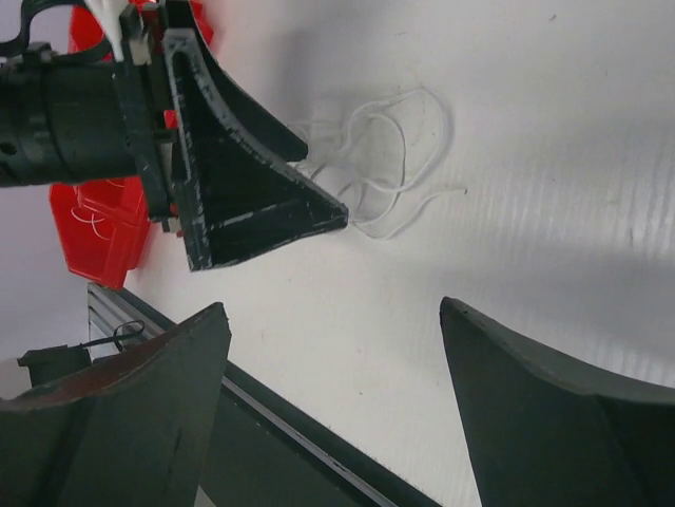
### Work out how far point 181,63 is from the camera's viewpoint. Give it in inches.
5.8 inches

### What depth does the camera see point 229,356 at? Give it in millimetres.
401 millimetres

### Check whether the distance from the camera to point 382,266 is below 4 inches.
no

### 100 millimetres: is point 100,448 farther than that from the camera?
no

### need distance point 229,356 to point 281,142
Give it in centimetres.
22.0 centimetres

